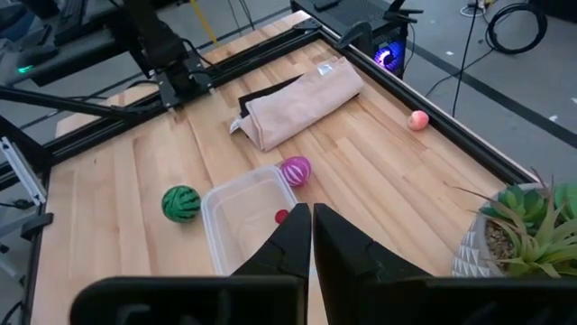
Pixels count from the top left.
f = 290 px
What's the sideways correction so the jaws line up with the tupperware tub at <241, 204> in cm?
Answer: It comes to 8.1cm to the left.
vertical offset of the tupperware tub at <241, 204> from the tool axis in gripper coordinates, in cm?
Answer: The TCP, moving up or down in the gripper's frame to center on the tupperware tub at <241, 204>, needs to go 15.7cm down.
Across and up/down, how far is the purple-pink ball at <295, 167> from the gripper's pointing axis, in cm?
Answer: The gripper should go 0.1cm to the right and 10.9cm down.
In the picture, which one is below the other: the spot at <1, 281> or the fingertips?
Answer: In the picture, the spot at <1, 281> is below the fingertips.
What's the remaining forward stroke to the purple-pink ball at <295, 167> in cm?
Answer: About 33.5cm along the axis.
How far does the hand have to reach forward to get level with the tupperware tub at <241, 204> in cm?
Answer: It's 30.1cm.
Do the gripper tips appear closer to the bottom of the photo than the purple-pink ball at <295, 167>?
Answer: Yes.
